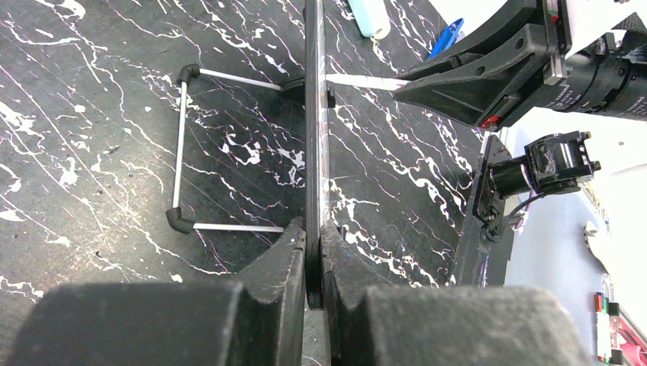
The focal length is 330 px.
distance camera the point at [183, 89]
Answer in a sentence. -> Relative to the camera, the point at [183, 89] sits at a depth of 30.4 cm.
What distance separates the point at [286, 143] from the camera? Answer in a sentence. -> The z-distance from the camera to the point at [286, 143] is 35.6 cm.
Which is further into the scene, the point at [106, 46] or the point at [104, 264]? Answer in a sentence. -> When the point at [106, 46] and the point at [104, 264] are compared by camera distance, the farther is the point at [106, 46].
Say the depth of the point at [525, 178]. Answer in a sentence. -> Looking through the camera, the point at [525, 178] is about 53.3 cm away.
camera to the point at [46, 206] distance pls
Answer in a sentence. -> The camera's distance to the point at [46, 206] comes out to 22.7 cm.
